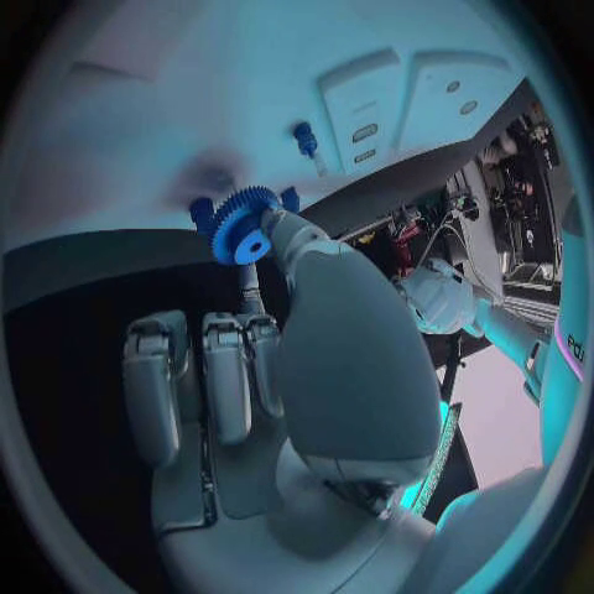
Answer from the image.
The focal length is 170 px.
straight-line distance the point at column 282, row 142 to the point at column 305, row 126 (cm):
2
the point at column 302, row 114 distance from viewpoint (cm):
9
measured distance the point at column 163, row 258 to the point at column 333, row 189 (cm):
26
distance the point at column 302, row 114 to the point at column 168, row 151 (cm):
9
